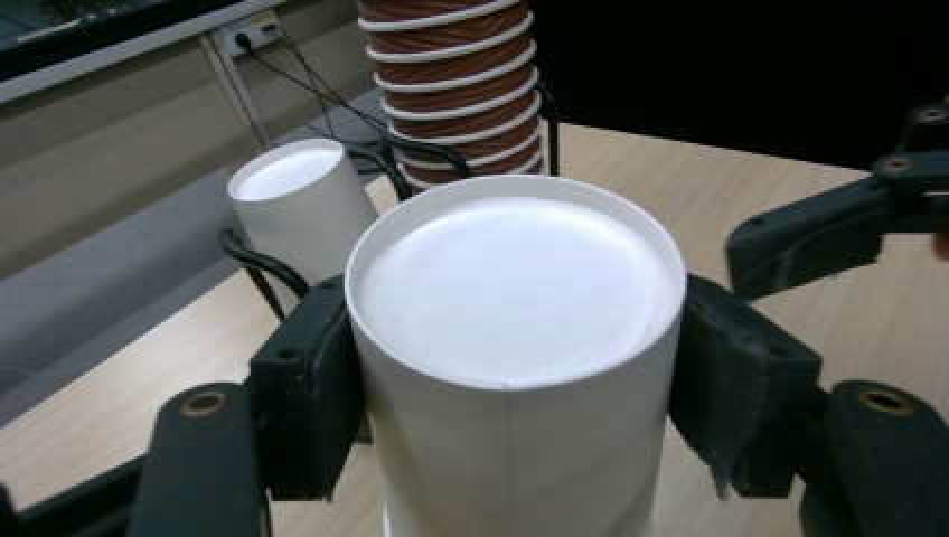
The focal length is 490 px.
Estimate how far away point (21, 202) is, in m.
1.174
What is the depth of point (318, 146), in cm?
22.8
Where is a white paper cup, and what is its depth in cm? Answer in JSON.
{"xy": [515, 274], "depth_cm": 8.6}
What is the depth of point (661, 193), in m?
0.393
